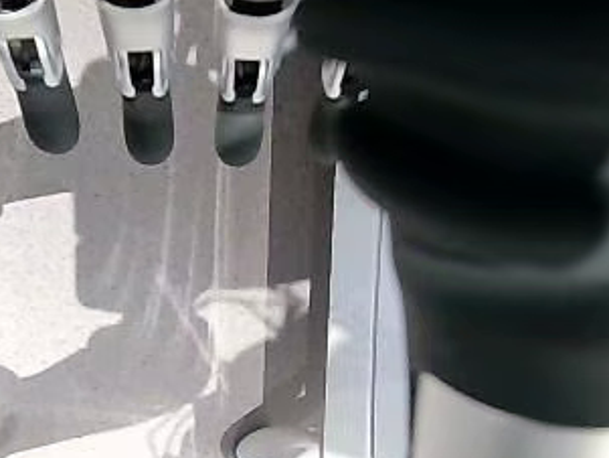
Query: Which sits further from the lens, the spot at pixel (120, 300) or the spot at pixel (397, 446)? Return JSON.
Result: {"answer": "spot at pixel (120, 300)"}
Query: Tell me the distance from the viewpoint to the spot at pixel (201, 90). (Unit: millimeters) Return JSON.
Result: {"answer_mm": 740}
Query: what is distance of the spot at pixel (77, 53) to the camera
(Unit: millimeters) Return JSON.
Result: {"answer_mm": 662}
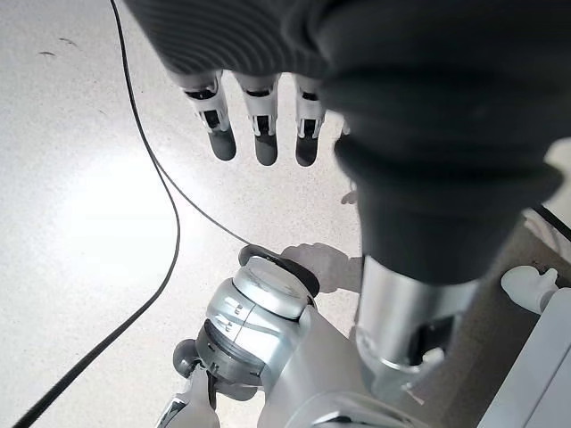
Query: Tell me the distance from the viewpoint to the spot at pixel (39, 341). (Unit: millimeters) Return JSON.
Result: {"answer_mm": 569}
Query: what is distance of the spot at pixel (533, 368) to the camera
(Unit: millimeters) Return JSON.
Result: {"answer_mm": 523}
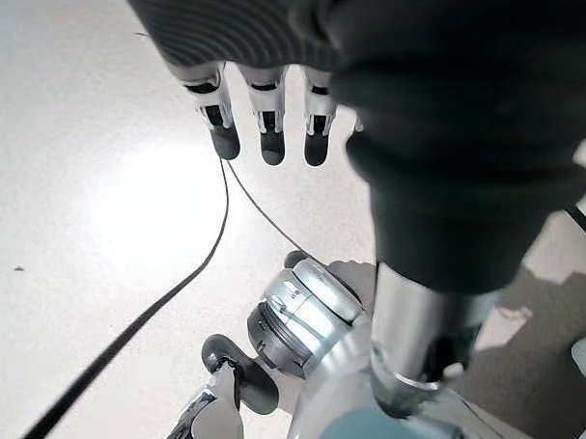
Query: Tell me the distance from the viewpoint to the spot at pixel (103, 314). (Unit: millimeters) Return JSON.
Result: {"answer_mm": 605}
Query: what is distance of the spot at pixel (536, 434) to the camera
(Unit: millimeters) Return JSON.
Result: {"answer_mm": 596}
